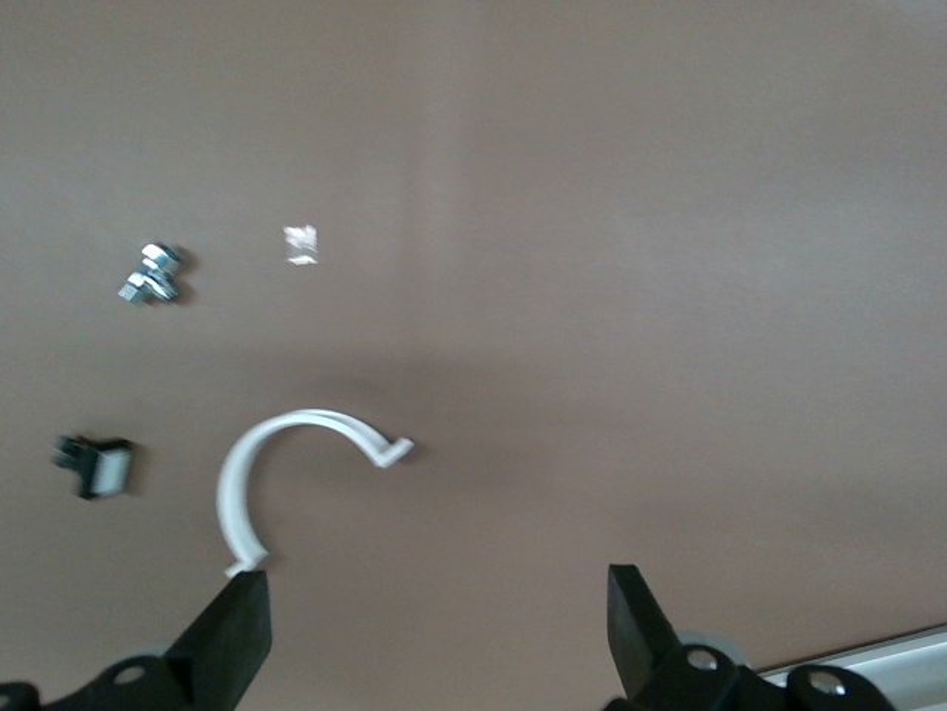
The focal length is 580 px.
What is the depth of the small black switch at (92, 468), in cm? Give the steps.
True size ~ 6.2 cm
Endpoints: (57, 466), (128, 471)
Size in pixels = sqrt((128 - 57)**2 + (471 - 466)**2) = 71 px
Depth = focal length * true size / size in pixels = 580 * 6.2 / 71 = 50.6 cm
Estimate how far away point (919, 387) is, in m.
0.442
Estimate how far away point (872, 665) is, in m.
0.447
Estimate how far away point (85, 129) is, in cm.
49.0
